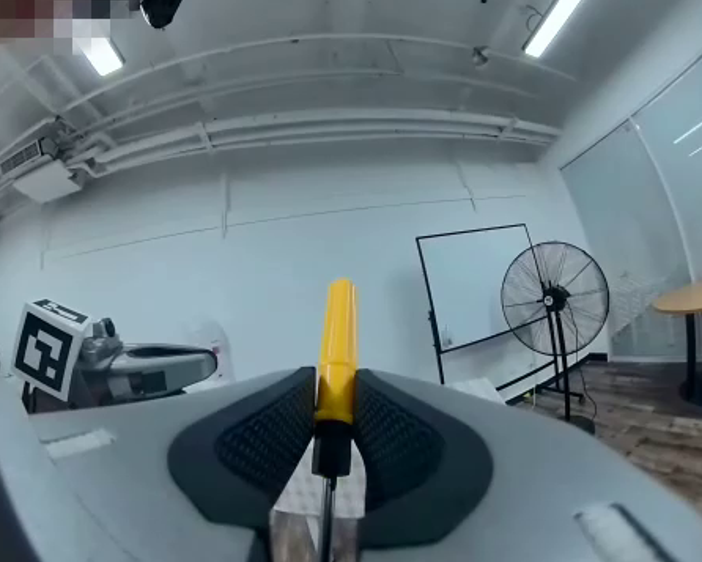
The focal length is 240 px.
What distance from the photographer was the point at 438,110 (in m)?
1.580

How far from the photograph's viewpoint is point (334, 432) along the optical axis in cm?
10.2

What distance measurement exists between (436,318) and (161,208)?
8.524ft

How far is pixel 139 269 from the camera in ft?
5.628

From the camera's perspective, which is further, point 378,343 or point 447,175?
point 447,175

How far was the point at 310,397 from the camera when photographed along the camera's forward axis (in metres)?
0.107

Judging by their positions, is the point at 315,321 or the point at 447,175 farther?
the point at 447,175

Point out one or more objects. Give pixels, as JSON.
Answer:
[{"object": "handle", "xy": [334, 340]}]

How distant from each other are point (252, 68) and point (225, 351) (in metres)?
2.564

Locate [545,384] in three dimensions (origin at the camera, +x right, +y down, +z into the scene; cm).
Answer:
(188.4, 105.1, 187.5)

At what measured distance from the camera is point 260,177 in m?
1.974

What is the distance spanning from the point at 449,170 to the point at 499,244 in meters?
0.950

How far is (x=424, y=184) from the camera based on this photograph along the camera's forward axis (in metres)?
2.118

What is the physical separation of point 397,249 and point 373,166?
2.813 feet

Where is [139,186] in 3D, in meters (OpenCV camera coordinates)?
(-2.185, -0.925, 1.817)

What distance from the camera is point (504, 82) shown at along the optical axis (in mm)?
1920

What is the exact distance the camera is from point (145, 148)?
1.360 meters

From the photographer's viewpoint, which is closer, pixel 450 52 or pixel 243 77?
pixel 243 77
